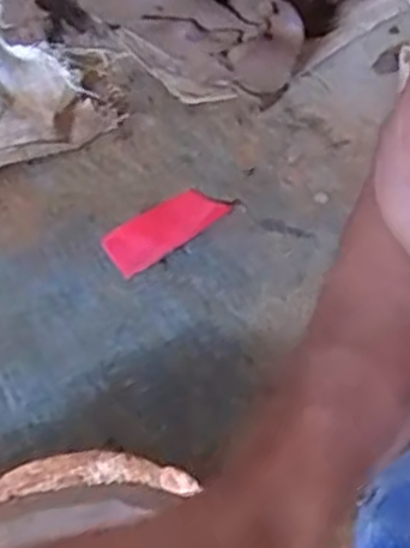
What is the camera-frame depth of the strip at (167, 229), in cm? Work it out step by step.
Opposite edges: (119, 271), (232, 202)
Real span across the line of sight ≈ 11.6 cm
Span in pixels = √((232 - 119)² + (271 - 202)²) = 132 px
Focal length ≈ 800 px
Distance from the camera = focal length × real span / span in pixels = 800 × 11.6 / 132 = 70.3 cm
